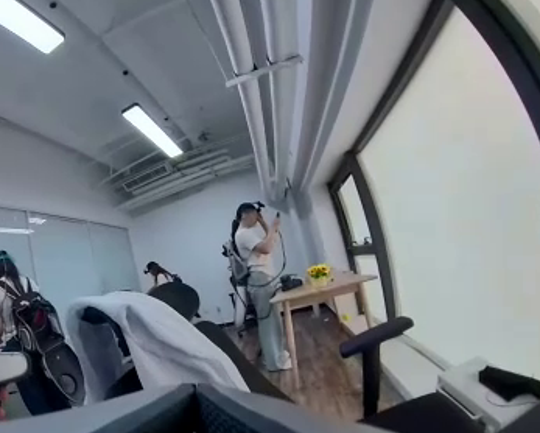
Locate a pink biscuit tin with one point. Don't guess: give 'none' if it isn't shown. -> none
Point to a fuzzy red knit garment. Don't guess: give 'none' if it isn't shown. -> none
